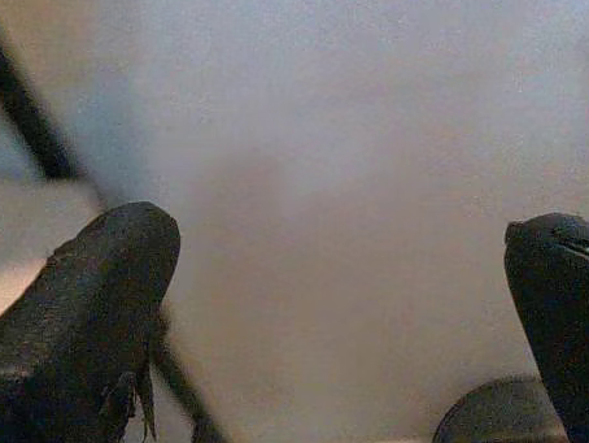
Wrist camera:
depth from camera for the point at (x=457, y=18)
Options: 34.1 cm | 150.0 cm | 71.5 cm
34.1 cm
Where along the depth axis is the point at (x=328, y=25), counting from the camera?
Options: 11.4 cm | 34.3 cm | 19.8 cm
34.3 cm
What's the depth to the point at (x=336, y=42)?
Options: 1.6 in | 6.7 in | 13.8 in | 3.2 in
13.8 in
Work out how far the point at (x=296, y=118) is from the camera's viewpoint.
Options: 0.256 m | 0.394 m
0.394 m
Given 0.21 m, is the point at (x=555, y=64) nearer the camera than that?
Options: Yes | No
No
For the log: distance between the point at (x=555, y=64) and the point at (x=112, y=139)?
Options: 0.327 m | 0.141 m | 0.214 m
0.327 m
